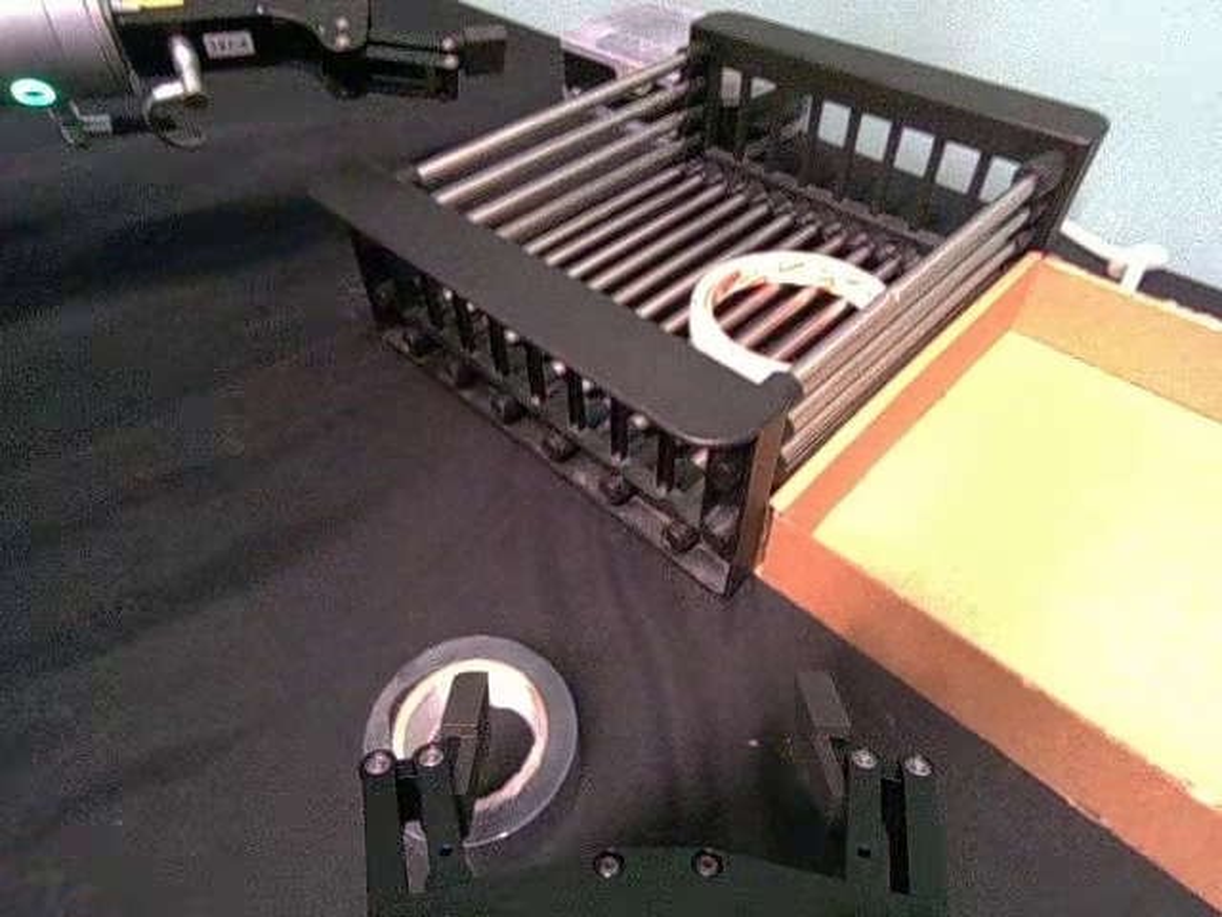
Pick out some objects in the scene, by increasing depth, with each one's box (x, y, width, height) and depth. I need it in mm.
- gray tape roll: [363, 636, 216, 243], 215 mm
- black metal dish rack: [315, 13, 791, 579], 250 mm
- cardboard box: [760, 254, 462, 653], 279 mm
- white tape roll: [689, 252, 195, 130], 349 mm

